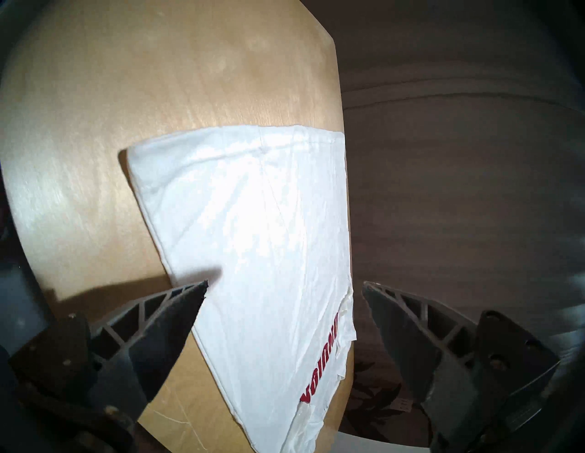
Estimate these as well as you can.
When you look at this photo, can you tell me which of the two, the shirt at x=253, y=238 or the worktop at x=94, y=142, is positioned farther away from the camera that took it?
shirt

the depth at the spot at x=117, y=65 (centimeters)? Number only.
9.6

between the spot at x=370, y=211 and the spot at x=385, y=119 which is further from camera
spot at x=370, y=211

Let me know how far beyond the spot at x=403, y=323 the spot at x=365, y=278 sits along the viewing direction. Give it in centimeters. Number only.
116.6

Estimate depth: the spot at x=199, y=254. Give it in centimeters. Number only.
15.7

